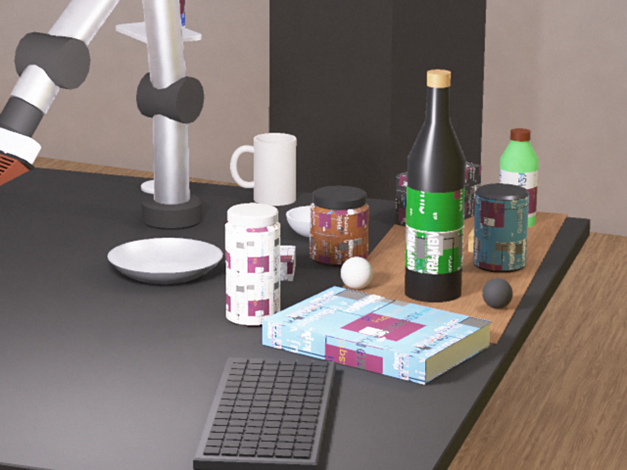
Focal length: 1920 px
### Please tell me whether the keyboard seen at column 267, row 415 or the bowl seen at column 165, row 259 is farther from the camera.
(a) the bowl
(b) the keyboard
(a) the bowl

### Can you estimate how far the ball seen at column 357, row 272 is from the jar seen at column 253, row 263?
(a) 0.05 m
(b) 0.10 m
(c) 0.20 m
(c) 0.20 m

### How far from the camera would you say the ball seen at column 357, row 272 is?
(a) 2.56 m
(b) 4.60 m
(a) 2.56 m

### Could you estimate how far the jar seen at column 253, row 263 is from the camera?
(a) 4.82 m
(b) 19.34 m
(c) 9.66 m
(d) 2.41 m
(d) 2.41 m

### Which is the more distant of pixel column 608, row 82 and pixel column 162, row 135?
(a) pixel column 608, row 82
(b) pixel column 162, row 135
(a) pixel column 608, row 82

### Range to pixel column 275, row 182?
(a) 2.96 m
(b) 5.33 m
(a) 2.96 m

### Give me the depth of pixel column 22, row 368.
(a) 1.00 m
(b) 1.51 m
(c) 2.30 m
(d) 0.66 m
(c) 2.30 m

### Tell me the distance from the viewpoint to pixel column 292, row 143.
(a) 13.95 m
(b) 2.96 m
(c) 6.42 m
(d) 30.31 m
(b) 2.96 m

